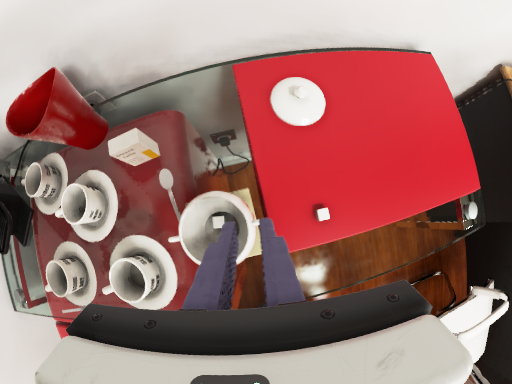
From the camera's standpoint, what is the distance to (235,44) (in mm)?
348

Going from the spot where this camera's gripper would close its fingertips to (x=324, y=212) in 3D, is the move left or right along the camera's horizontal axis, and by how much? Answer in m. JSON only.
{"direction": "right", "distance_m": 0.097}

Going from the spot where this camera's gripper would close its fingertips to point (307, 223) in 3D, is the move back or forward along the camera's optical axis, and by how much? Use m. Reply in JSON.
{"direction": "forward", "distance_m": 0.102}

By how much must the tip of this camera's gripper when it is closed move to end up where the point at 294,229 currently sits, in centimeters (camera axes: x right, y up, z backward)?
(5.8, -1.4, -10.1)

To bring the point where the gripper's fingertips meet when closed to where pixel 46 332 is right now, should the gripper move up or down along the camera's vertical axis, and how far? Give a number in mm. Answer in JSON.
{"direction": "down", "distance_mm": 395}

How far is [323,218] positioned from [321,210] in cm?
1.1

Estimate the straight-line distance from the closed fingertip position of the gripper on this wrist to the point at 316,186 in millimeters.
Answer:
146

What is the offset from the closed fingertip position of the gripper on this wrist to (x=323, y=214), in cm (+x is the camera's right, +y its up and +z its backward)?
(9.5, 0.6, -9.1)

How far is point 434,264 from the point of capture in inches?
41.25

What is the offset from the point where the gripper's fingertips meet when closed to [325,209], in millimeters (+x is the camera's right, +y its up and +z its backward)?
(98, 13, -92)

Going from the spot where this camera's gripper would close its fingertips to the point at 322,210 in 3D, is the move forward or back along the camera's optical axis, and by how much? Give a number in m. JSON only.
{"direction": "forward", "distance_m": 0.091}

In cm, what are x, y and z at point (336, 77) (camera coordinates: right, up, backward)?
(13.0, 18.5, -33.0)

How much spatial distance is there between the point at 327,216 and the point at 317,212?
0.048 feet

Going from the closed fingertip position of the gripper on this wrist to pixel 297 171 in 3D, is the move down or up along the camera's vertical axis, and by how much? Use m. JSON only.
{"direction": "up", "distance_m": 0.064}

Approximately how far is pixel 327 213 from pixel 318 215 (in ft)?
0.041

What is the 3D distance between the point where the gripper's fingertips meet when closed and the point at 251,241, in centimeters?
4.7

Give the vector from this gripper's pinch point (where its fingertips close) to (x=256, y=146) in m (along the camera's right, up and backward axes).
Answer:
(0.007, 0.099, -0.114)

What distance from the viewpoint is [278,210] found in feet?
1.015

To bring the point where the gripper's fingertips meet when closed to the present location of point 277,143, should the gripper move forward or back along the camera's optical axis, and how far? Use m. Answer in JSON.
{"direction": "forward", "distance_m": 0.114}

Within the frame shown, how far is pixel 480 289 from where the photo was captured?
59.6 cm
